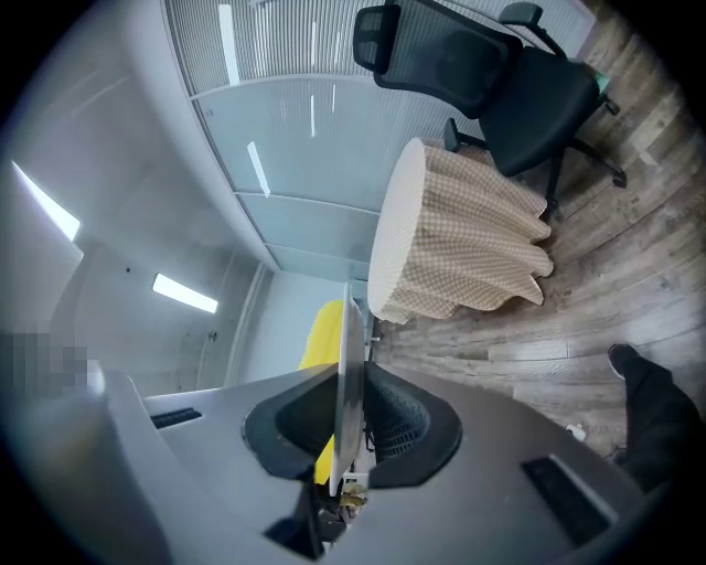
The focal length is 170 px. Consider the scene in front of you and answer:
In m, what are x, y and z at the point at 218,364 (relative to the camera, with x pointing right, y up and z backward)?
(-2.591, -1.590, -2.466)

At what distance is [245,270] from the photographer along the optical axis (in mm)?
3150

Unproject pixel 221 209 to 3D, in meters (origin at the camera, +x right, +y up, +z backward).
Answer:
(-1.787, 0.970, -1.776)

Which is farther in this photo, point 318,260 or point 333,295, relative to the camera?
point 333,295

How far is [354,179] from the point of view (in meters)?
1.275

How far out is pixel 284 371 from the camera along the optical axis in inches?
120.57

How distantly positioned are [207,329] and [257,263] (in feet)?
5.308

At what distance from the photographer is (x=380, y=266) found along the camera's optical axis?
952 millimetres

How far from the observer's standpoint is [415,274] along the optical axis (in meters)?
0.549

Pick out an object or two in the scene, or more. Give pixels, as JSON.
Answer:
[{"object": "corn", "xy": [320, 331]}, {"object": "plate", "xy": [345, 364]}]

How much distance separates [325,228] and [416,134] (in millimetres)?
1404

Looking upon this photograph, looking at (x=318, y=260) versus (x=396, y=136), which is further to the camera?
(x=318, y=260)

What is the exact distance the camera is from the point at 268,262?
3.167 metres

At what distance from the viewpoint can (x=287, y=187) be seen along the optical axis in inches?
56.19

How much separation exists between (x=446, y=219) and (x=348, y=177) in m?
1.111

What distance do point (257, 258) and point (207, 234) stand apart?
1.055 m

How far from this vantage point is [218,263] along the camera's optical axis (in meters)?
2.745

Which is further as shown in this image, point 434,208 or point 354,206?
point 354,206
